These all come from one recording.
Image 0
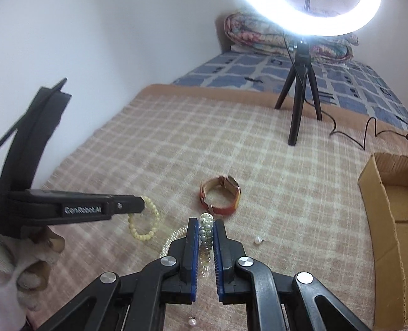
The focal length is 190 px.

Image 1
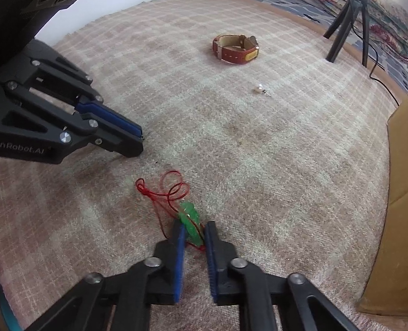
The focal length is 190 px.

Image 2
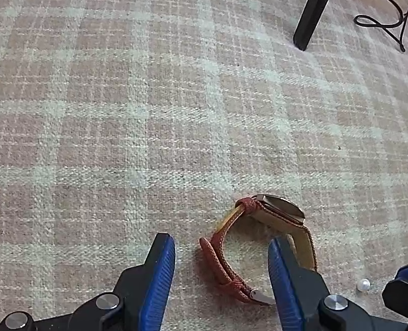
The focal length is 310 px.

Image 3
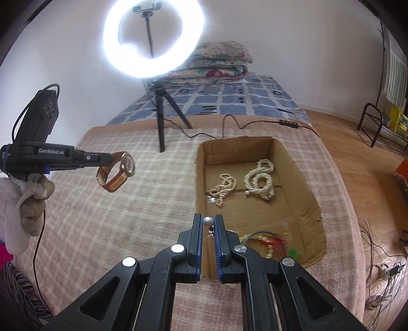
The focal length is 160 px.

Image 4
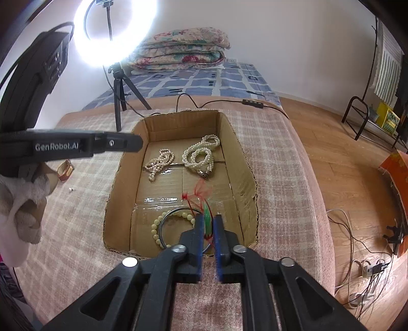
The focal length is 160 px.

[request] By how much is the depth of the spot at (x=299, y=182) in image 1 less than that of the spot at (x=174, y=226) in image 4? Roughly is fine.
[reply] 7 centimetres.
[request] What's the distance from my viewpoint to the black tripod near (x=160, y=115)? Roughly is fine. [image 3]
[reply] 40 centimetres.
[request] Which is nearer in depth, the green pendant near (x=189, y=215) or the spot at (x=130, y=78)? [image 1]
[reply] The green pendant near (x=189, y=215).
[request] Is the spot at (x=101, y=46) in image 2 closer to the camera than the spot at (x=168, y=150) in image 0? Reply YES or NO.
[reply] YES.
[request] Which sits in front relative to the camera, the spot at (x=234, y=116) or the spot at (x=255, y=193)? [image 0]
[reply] The spot at (x=255, y=193).
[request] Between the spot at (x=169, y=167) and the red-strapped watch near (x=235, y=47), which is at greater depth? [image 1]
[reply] The red-strapped watch near (x=235, y=47).
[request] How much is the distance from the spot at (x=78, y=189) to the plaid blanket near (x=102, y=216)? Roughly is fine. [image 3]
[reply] 17 centimetres.
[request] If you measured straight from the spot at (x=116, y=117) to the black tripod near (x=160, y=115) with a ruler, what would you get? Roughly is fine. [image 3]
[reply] 55 centimetres.
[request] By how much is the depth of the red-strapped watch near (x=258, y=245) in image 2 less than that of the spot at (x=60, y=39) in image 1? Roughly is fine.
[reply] 14 centimetres.
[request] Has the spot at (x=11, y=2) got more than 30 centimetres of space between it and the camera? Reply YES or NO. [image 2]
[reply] NO.
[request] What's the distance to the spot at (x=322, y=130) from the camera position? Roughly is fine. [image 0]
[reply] 36 centimetres.
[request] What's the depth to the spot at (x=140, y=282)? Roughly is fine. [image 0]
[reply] 6 centimetres.
